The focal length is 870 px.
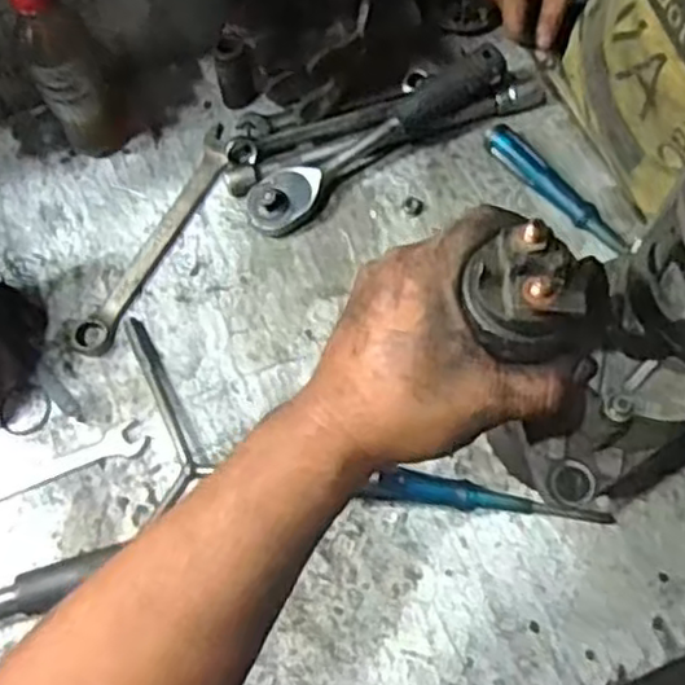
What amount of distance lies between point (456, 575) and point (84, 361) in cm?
30.5

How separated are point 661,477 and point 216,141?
1.399 feet

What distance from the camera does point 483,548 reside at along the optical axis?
2.012 ft

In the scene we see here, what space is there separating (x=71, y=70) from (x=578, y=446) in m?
0.44

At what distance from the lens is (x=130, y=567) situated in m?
0.39

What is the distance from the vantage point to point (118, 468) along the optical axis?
2.064 ft

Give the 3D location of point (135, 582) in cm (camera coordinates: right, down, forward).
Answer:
(-8.9, 10.1, 38.3)

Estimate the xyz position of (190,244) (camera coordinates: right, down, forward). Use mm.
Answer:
(-122, -79, 688)

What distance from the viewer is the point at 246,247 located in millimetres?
689

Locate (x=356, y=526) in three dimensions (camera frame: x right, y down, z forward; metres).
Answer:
(0.009, 0.123, 0.617)

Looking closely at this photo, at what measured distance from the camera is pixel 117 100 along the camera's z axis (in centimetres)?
74.4

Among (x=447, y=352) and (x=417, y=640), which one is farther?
(x=417, y=640)

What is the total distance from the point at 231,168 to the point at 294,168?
0.182 ft

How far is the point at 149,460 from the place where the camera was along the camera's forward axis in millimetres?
630

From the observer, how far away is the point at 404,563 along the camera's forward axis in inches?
23.99

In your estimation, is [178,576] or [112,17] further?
[112,17]

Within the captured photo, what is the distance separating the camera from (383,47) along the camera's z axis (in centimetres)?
77.1

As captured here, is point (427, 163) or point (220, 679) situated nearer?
point (220, 679)

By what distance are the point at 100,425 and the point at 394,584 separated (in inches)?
9.24

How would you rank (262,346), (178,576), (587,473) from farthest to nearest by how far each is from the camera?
1. (262,346)
2. (587,473)
3. (178,576)

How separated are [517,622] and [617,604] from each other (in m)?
0.07

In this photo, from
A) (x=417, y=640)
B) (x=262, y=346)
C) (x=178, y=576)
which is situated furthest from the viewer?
(x=262, y=346)

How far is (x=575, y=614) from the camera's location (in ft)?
1.97
